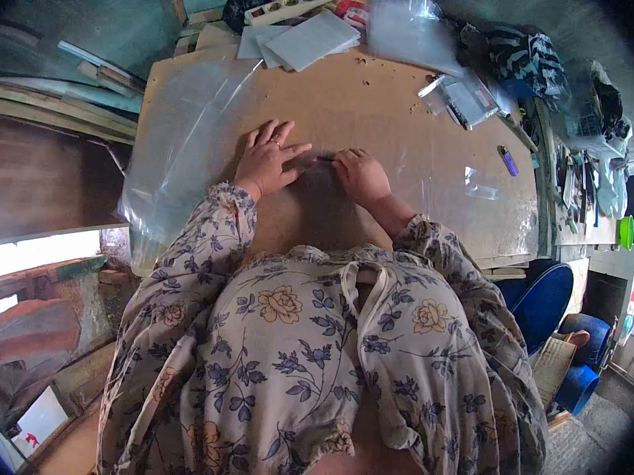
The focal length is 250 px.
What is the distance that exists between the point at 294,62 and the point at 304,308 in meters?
0.48

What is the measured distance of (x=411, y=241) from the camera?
0.33 metres

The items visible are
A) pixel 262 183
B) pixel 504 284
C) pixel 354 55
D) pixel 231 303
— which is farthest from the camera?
pixel 504 284

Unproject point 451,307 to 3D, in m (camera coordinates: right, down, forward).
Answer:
(0.125, 0.064, 0.193)

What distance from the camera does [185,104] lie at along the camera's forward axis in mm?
400

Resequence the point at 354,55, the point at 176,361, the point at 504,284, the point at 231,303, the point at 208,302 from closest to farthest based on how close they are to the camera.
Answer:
the point at 176,361 < the point at 231,303 < the point at 208,302 < the point at 354,55 < the point at 504,284

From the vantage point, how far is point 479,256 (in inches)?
18.30

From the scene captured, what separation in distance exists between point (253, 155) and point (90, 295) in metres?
1.64

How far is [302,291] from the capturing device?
0.20m

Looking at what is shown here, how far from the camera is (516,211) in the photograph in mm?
466

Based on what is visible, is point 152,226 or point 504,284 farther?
point 504,284

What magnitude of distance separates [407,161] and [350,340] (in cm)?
39.0

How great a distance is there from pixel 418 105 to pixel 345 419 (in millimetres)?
554

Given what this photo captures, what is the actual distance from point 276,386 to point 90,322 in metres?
1.80

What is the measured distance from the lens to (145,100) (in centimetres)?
39.2

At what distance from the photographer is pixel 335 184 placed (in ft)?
1.42

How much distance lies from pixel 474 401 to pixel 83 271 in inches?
72.08

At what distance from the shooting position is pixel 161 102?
39.2 centimetres

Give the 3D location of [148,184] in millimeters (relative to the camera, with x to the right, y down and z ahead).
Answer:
(-333, -107, 391)

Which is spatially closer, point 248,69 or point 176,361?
point 176,361

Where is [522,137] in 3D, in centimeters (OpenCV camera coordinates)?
(57.9, -27.4, 45.4)

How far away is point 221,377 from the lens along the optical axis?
0.448 feet

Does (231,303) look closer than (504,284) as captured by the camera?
Yes
